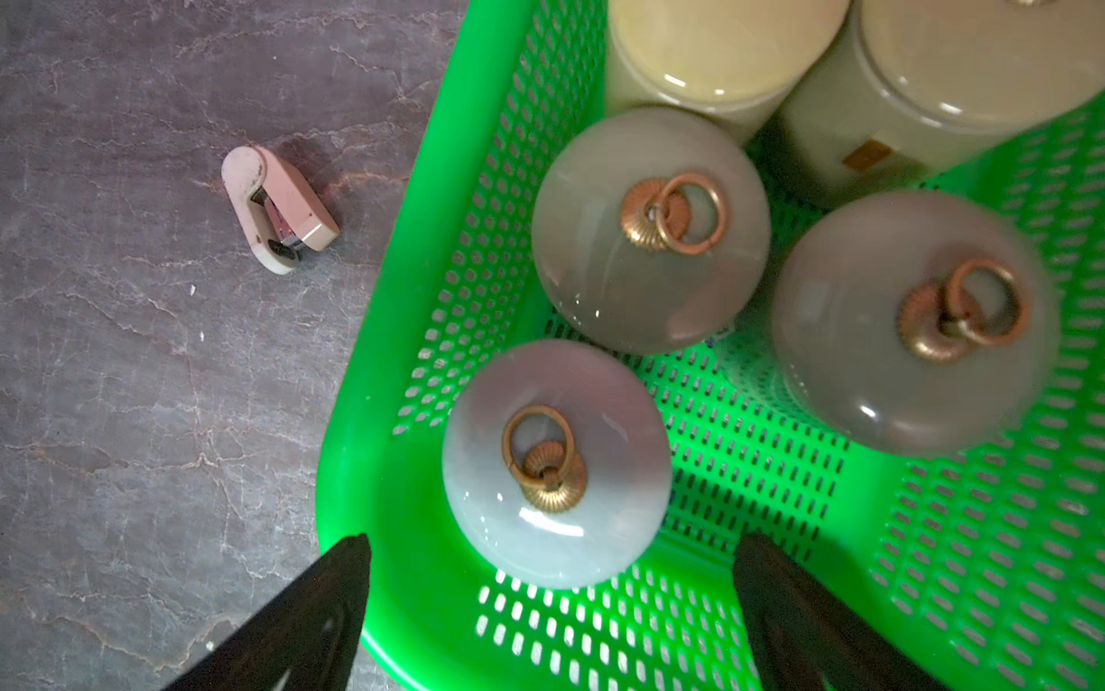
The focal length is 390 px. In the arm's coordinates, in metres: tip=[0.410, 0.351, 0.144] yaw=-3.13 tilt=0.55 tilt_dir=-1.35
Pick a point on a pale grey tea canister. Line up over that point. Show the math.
Pale grey tea canister: at (555, 467)
Where the gripper would land: (560, 511)
Error right in the image ≈ -0.002 m
Error up in the image ≈ 0.014 m
Image right, in the arm's axes = (cos(yaw), sin(yaw)) = (cos(-3.13), sin(-3.13)) = (-1.000, -0.012)
Image up, in the arm's axes = (-sin(yaw), cos(yaw)) = (0.012, -1.000)
Move = error right × image right + error up × image up = -0.002 × (-1.000, -0.012) + 0.014 × (0.012, -1.000) = (0.002, -0.014) m
Goal = tip + move = (0.410, 0.351) + (0.002, -0.014) = (0.412, 0.337) m
Distance to move = √(0.002² + (-0.014)²) = 0.014 m
Lined up before the move (within 0.02 m)? 0.014 < 0.02, so yes
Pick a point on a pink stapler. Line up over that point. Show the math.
Pink stapler: at (277, 210)
Where the gripper would land: (560, 511)
Error right in the image ≈ -0.175 m
Error up in the image ≈ 0.131 m
Image right, in the arm's axes = (cos(yaw), sin(yaw)) = (cos(-3.13), sin(-3.13)) = (-1.000, -0.012)
Image up, in the arm's axes = (-sin(yaw), cos(yaw)) = (0.012, -1.000)
Move = error right × image right + error up × image up = -0.175 × (-1.000, -0.012) + 0.131 × (0.012, -1.000) = (0.177, -0.129) m
Goal = tip + move = (0.410, 0.351) + (0.177, -0.129) = (0.587, 0.222) m
Distance to move = √(0.177² + (-0.129)²) = 0.219 m
Lined up before the move (within 0.02 m)? 0.219 ≥ 0.02, so no
